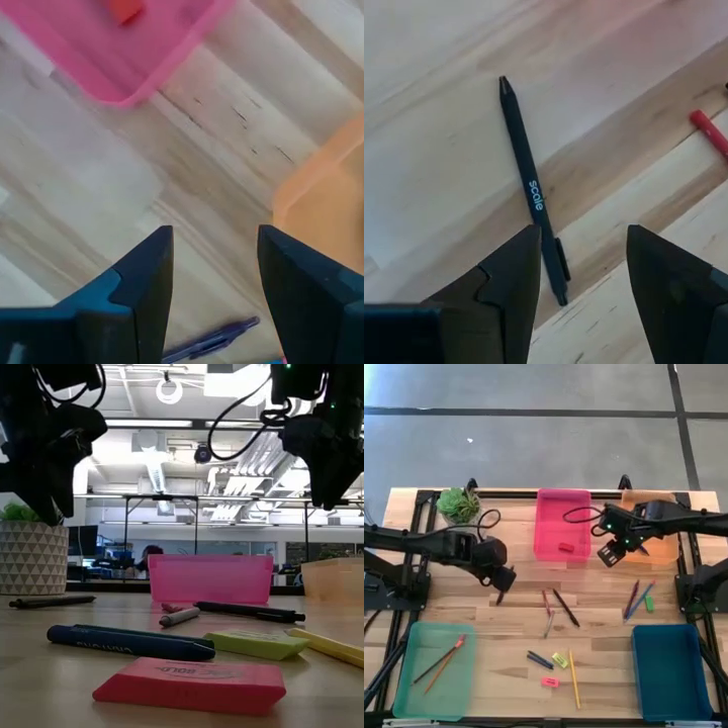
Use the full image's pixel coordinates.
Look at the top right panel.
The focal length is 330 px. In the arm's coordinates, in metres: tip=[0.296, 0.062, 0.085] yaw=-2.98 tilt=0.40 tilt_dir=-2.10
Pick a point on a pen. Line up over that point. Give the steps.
Pen: pixel (533, 192)
Spot straight below the gripper: (536, 210)
Error right in the picture ≈ -0.002 m
Error up in the picture ≈ 0.012 m
Picture right, in the arm's axes = (cos(yaw), sin(yaw)) = (cos(-2.98), sin(-2.98)) = (-0.987, -0.161)
Picture up, in the arm's axes = (-sin(yaw), cos(yaw)) = (0.161, -0.987)
Move = error right × picture right + error up × picture up = -0.002 × (-0.987, -0.161) + 0.012 × (0.161, -0.987) = (0.004, -0.012) m
New position = tip + move = (0.296, 0.062) + (0.004, -0.012) = (0.300, 0.050) m
Distance to move = √(0.004² + (-0.012)²) = 0.013 m
Lined up before the move (within 0.02 m)? 0.013 < 0.02, so yes
